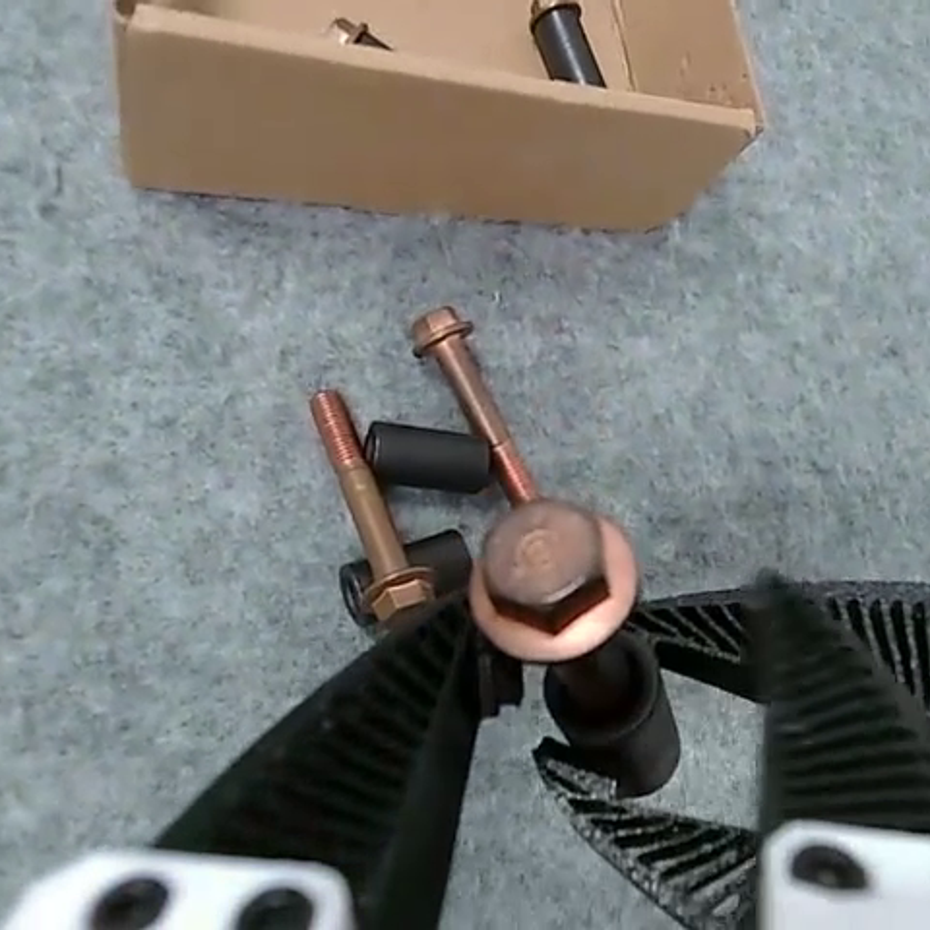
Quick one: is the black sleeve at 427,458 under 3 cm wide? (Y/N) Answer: Y
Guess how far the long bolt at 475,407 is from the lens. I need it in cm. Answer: roughly 26.4 cm
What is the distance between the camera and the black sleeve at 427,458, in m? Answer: roughly 0.247 m
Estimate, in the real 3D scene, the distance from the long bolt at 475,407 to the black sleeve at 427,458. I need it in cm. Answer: roughly 2.6 cm
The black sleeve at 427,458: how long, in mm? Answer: roughly 36 mm
